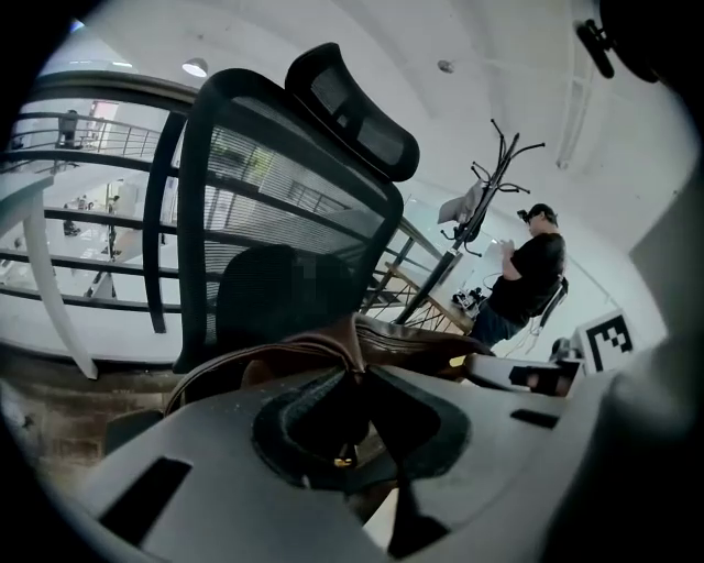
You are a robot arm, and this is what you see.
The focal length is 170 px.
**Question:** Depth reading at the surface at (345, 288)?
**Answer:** Roughly 43.4 cm

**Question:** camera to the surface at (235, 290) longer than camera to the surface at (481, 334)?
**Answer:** No

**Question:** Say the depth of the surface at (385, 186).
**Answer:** Roughly 39.7 cm

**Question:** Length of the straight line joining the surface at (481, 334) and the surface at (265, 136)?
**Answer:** Roughly 130.5 cm

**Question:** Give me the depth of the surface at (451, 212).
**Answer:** Roughly 61.6 cm

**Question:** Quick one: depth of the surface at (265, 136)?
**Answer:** Roughly 18.2 cm

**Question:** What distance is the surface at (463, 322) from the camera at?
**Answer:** Roughly 71.1 cm

